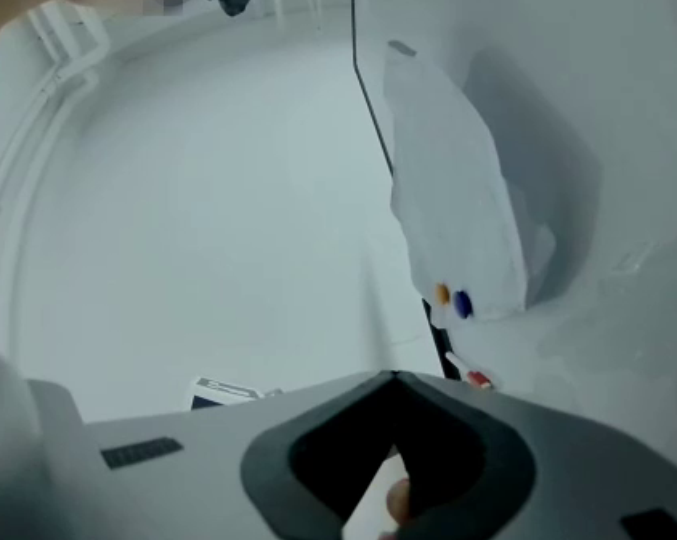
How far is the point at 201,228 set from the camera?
88.5 centimetres

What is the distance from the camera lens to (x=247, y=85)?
3.680ft

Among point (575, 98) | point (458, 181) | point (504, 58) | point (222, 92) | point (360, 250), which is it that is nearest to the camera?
point (575, 98)

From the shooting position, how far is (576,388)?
0.288ft

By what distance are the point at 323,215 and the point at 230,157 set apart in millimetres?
513

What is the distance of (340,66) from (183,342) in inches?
59.50

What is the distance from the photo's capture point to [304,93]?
1065 mm

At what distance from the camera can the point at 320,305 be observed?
2.537 ft

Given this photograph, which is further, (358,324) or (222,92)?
(222,92)

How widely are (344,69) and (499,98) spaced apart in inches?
56.46

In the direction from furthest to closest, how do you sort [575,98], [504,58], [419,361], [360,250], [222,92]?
1. [222,92]
2. [360,250]
3. [419,361]
4. [504,58]
5. [575,98]

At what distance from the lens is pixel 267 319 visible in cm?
77.4

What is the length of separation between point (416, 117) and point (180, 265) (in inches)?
37.35

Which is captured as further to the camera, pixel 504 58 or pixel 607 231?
pixel 504 58

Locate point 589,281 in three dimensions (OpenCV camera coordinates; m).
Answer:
(0.112, 0.007, 0.074)

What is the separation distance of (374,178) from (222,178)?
61.7 cm

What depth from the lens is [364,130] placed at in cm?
96.5

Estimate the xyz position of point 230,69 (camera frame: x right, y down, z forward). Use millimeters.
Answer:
(-715, -1179, 1193)

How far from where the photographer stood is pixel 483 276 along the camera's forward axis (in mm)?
158

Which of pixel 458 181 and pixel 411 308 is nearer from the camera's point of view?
pixel 458 181

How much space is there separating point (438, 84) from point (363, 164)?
2.871ft

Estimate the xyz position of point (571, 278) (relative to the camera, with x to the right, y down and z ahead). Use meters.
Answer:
(0.112, 0.006, 0.085)

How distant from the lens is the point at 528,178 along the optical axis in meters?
0.101
